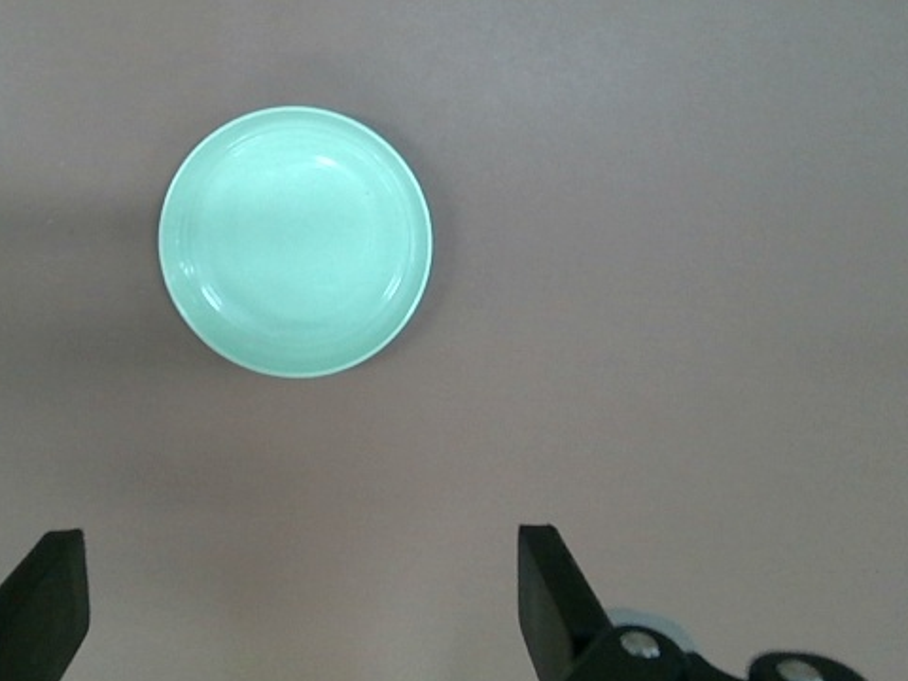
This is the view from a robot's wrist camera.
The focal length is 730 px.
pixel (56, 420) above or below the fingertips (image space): above
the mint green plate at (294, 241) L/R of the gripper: left
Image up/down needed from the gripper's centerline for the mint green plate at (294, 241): up
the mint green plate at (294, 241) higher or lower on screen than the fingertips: higher
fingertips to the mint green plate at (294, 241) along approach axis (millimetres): 395
